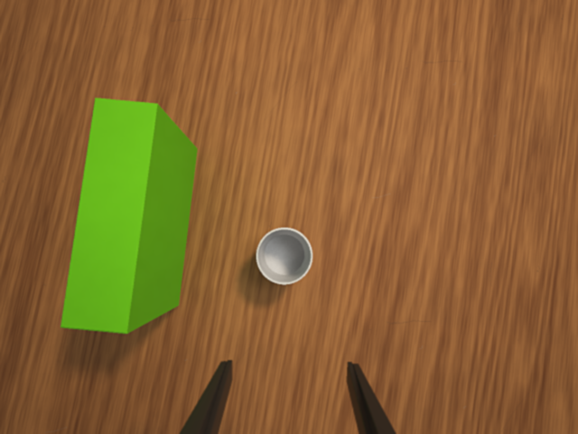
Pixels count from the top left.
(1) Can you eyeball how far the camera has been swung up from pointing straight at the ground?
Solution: 5 degrees.
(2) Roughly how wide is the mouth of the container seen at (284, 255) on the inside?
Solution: 40 millimeters.
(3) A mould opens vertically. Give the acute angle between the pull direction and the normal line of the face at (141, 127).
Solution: 0 degrees.
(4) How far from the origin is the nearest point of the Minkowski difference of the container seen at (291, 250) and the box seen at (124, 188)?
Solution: 66 millimeters.
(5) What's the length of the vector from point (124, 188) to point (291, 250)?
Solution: 143 millimeters.
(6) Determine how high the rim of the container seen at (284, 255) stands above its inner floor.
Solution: 41 millimeters.
